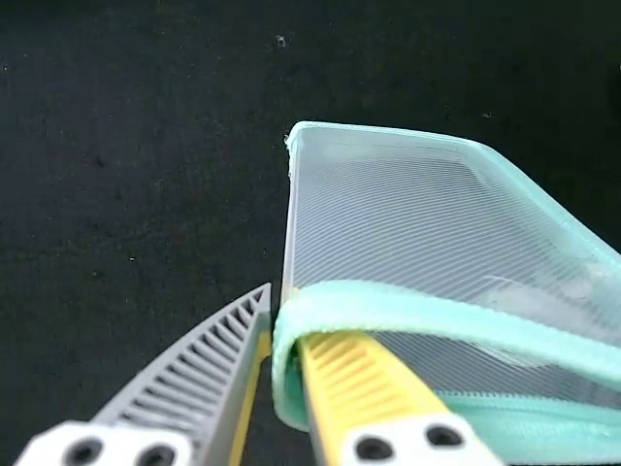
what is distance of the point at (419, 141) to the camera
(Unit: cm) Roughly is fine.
27 centimetres

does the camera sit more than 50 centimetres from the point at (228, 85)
No

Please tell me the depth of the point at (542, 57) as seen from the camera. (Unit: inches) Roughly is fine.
11 inches

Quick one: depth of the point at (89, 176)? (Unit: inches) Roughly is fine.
12 inches

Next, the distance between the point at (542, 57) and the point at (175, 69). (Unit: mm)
237 millimetres

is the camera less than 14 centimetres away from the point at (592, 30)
No

